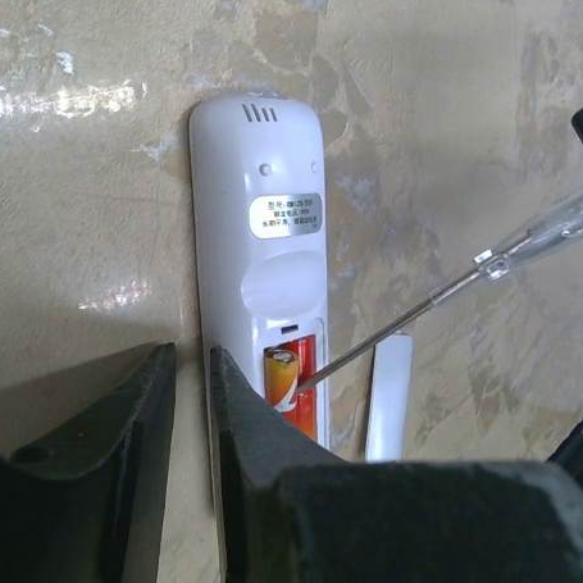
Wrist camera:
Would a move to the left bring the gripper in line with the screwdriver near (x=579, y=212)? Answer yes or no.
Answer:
No
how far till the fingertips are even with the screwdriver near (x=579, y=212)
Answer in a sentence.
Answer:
Only counting the approach direction, the screwdriver near (x=579, y=212) is forward of the fingertip plane by 2.2 cm.
